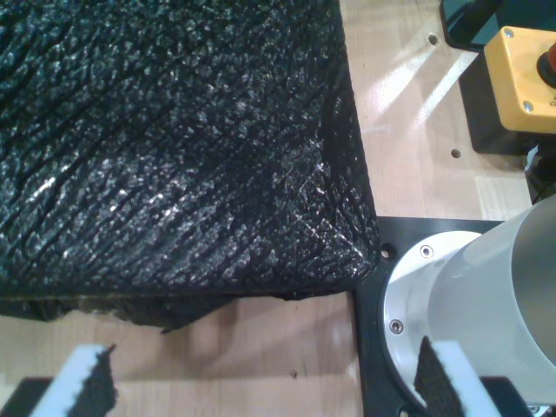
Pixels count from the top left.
(1) From the camera's viewpoint, is the yellow button box @ (521, 70) closer in than point (98, 194)?
a) Yes
b) No
Solution: b
(2) At what distance from the camera does point (105, 286) appear?
a) 0.210 m
b) 0.110 m
Solution: a
(3) Roughly how much farther back than point (276, 155) is point (456, 248)?
a) 0.064 m
b) 0.094 m
Solution: b
(4) Point (119, 182) vs point (68, 305), which is nearer the lens?
a) point (68, 305)
b) point (119, 182)
Solution: b
(5) Quick one: depth of point (387, 321)?
a) 0.317 m
b) 0.552 m
Solution: a
(6) Let me check the distance from point (456, 248) to the yellow button box @ (521, 70).
a) 0.068 m
b) 0.229 m
c) 0.125 m
Solution: c
